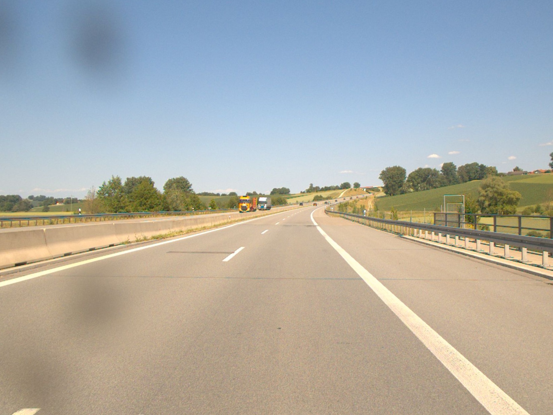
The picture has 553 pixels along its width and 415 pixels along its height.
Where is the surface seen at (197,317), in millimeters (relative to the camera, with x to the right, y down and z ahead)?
(-1104, 1462, 8081)

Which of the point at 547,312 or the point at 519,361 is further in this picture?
the point at 547,312

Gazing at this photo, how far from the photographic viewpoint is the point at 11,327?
7.49 m

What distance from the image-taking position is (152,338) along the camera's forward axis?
6.83 meters

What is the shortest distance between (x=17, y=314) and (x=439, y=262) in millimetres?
11335

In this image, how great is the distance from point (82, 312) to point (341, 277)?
6085mm

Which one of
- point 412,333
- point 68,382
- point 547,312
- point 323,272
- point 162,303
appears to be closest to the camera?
point 68,382

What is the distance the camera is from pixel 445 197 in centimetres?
3008

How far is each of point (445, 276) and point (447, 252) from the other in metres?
7.24

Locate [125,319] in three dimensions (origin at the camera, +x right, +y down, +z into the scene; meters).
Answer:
(-2.06, 1.46, 7.97)

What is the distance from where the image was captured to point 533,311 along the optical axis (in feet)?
27.9

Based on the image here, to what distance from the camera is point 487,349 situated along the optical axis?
20.6 feet

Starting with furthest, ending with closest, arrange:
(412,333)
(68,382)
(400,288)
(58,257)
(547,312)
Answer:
1. (58,257)
2. (400,288)
3. (547,312)
4. (412,333)
5. (68,382)

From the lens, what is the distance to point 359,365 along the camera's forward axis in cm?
568

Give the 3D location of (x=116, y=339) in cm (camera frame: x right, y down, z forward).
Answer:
(-186, 146, 682)

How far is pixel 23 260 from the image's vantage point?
1449cm

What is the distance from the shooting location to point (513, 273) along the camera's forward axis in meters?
13.5

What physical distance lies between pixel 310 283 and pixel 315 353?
5722mm

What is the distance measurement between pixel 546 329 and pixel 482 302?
2.06 meters

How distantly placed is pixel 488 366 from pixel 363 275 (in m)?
7.45

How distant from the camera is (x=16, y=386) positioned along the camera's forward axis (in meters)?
4.98

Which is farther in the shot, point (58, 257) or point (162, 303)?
point (58, 257)

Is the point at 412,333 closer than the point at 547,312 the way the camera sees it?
Yes
